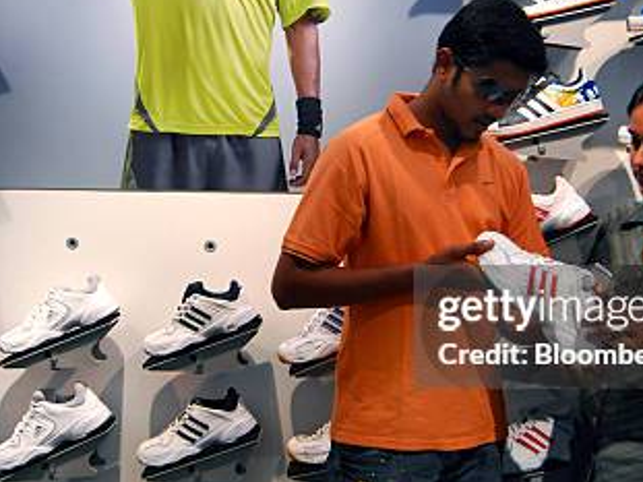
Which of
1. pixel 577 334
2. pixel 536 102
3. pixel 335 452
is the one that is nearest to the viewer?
pixel 577 334

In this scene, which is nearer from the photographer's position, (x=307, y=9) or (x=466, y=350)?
(x=466, y=350)

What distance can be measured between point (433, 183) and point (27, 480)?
2085 millimetres

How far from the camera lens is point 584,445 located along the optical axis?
215 cm

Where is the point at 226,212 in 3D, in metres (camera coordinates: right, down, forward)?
(-0.34, -0.10, 3.46)

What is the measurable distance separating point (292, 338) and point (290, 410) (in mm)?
275

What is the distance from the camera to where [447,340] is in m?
1.93

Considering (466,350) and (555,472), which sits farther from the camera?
(555,472)

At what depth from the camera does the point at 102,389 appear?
11.6 feet

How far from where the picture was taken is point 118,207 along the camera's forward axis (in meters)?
3.47

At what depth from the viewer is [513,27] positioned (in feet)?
6.69

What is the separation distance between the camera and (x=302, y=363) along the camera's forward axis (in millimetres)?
3283

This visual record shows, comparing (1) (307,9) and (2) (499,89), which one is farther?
(1) (307,9)

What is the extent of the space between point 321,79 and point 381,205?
1.35 m

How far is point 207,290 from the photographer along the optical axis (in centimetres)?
332

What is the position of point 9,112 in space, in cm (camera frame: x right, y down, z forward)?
(-111, -45, 343)

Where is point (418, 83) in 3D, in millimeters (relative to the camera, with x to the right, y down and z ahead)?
(340, -550, 3410)

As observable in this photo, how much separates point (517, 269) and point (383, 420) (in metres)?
0.47

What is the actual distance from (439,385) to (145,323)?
66.0 inches

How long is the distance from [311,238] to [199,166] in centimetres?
138

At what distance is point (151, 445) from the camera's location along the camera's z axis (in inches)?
132

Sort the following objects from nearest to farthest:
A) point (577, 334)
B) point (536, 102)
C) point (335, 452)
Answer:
point (577, 334)
point (335, 452)
point (536, 102)

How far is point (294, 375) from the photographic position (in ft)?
10.9
